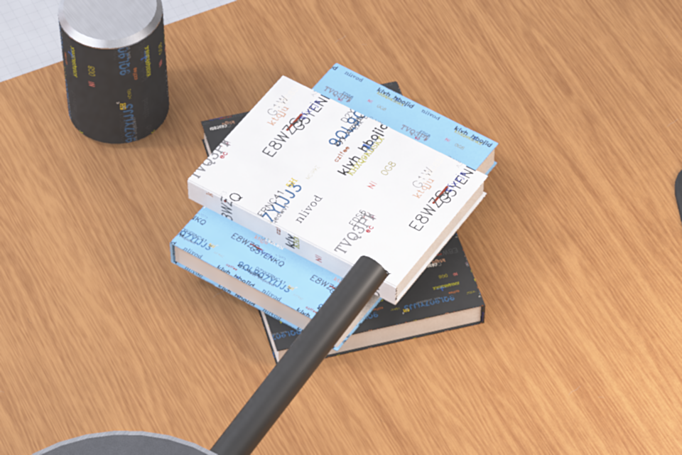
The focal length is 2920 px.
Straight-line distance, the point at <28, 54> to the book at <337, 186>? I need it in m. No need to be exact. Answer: 1.2 metres
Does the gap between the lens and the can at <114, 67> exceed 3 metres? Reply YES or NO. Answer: NO
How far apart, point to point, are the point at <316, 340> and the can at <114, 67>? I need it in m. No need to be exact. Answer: 0.3 metres
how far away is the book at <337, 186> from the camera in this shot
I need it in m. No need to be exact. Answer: 2.0 metres
